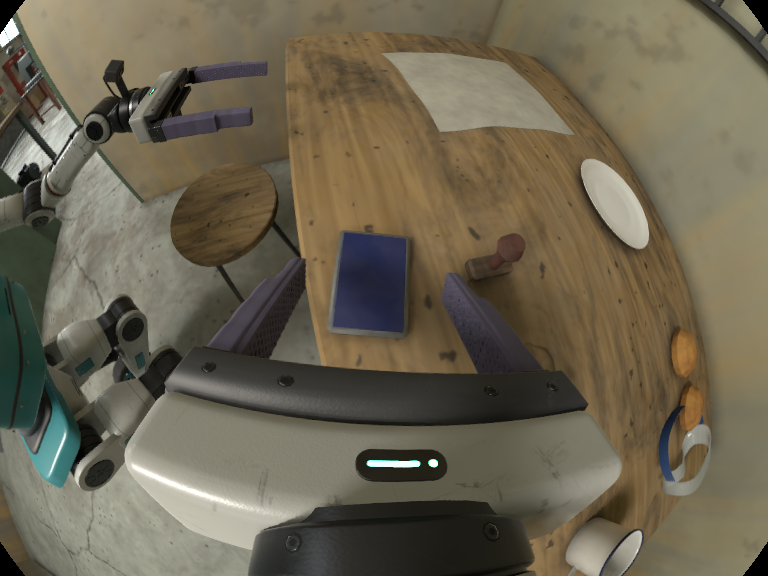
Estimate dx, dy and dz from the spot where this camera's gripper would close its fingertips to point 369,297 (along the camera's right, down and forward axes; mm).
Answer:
(-8, 15, 56)

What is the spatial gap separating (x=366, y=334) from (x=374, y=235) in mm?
103

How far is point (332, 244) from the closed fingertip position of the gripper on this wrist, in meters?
0.11

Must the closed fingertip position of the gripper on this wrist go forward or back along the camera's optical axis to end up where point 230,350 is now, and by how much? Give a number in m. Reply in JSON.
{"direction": "back", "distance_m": 0.118}

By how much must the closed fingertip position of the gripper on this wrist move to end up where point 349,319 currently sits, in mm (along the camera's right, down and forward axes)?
(-26, 36, 47)

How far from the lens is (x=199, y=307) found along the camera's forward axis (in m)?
0.96

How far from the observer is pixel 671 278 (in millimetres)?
365

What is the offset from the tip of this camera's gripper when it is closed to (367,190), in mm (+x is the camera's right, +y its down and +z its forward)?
(-14, -112, 114)

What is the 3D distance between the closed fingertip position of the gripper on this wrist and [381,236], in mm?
92

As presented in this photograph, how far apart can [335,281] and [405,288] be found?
6.9 cm

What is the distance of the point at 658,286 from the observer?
0.35 metres

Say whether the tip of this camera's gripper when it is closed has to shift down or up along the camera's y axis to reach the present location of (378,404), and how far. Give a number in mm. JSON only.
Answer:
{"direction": "down", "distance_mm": 36}

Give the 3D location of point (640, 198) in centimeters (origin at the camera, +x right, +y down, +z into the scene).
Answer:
(59.9, -20.9, 42.7)

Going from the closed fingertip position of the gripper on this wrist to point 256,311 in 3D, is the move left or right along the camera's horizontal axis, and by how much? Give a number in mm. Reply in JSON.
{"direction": "left", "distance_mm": 53}

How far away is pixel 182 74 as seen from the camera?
9.52 inches

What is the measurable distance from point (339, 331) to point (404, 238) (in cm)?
11.8

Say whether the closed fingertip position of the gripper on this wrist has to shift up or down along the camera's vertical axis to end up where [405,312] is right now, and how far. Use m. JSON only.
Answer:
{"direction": "down", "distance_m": 0.030}

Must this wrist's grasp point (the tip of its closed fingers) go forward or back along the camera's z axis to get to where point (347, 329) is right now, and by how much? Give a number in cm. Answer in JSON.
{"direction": "forward", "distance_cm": 4.6}

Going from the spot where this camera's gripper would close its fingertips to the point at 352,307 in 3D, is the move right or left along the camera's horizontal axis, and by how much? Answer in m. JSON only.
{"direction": "left", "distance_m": 0.023}

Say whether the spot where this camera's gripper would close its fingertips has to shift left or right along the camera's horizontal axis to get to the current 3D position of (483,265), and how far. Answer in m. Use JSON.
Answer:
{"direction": "right", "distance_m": 0.115}
